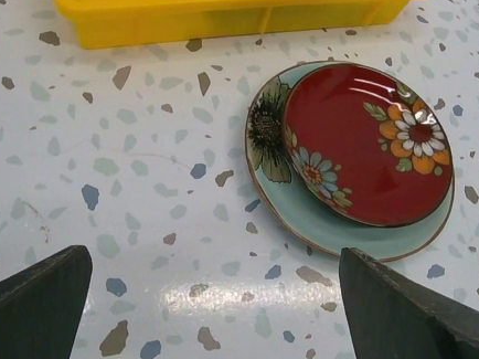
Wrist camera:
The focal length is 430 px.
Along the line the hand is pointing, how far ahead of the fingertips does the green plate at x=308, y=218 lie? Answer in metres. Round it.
Roughly 0.13 m ahead of the tips.
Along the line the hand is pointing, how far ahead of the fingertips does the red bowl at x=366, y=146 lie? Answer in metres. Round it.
Roughly 0.20 m ahead of the tips.
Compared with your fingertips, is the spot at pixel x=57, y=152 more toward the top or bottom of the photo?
The spot at pixel x=57, y=152 is nearer the top of the photo than the fingertips.
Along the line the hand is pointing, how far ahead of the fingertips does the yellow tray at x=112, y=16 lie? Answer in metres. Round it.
Roughly 0.25 m ahead of the tips.
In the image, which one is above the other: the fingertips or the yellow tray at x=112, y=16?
The yellow tray at x=112, y=16 appears above the fingertips in the image.
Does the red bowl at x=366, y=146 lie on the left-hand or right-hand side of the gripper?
My answer: right.
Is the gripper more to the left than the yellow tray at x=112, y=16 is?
No
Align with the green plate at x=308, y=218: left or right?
Going by the photo, right.
